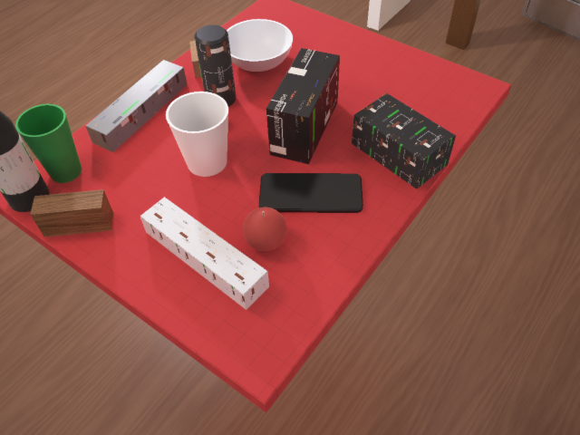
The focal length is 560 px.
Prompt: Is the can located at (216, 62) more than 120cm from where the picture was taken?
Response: no

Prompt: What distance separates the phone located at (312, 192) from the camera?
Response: around 83.1cm

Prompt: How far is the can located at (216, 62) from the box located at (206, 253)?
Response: around 33.2cm

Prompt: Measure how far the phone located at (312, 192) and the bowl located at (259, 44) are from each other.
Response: around 38.4cm

